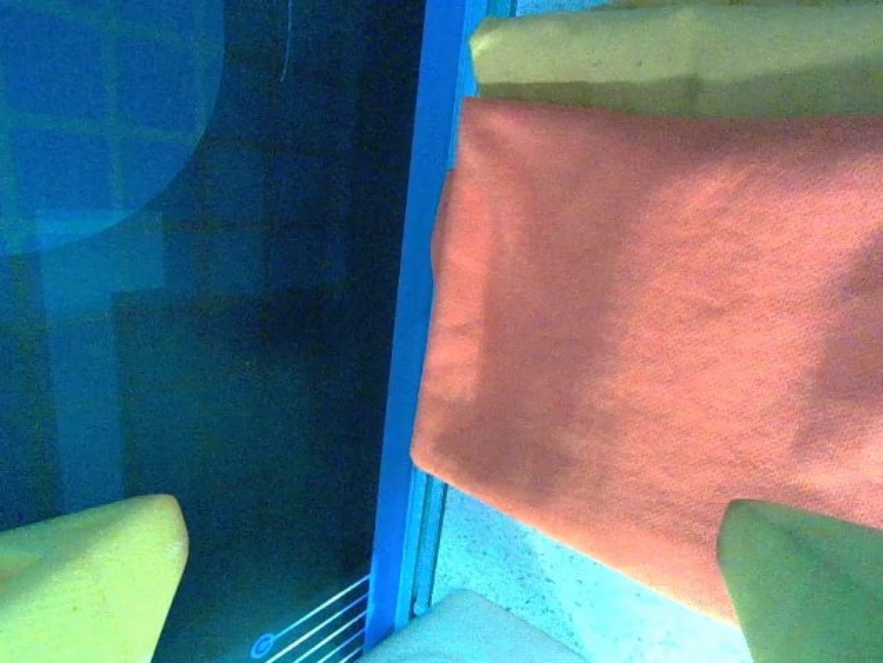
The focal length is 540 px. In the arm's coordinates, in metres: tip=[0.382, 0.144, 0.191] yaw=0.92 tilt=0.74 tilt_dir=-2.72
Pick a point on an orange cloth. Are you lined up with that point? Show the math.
Orange cloth: pixel (654, 352)
Spot straight below the gripper: (678, 383)
Offset right in the image ≈ -0.009 m
Offset up in the image ≈ 0.011 m
Image right, in the arm's axes = (cos(yaw), sin(yaw)) = (cos(0.92), sin(0.92)) = (0.606, 0.796)
Image up, in the arm's axes = (-sin(yaw), cos(yaw)) = (-0.796, 0.606)
Move = offset right · image right + offset up · image up = -0.009 · (0.606, 0.796) + 0.011 · (-0.796, 0.606) = (-0.014, 0.000) m
New position = tip + move = (0.382, 0.144) + (-0.014, 0.000) = (0.368, 0.144) m
Length of the move = √((-0.014)² + 0.000²) = 0.014 m
Lined up (within 0.02 m)? 0.014 < 0.02, so yes
